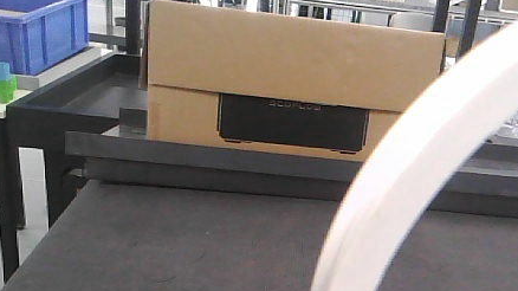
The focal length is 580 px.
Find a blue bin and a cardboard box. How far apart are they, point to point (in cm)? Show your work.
Blue bin: at (17, 20), depth ≈ 129.3 cm
Cardboard box: at (291, 88), depth ≈ 89.1 cm
Gap in the image plane ≈ 65.2 cm
Depth gap = 129.3 − 89.1 = 40.2 cm
Total distance = √(gap in the image plane² + depth gap²) = √(65.2² + 40.2²) = 76.6 cm
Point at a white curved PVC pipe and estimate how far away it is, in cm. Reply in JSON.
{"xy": [422, 152], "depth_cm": 8.4}
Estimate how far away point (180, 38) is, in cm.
85.4
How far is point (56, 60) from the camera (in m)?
1.463
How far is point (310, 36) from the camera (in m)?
0.868
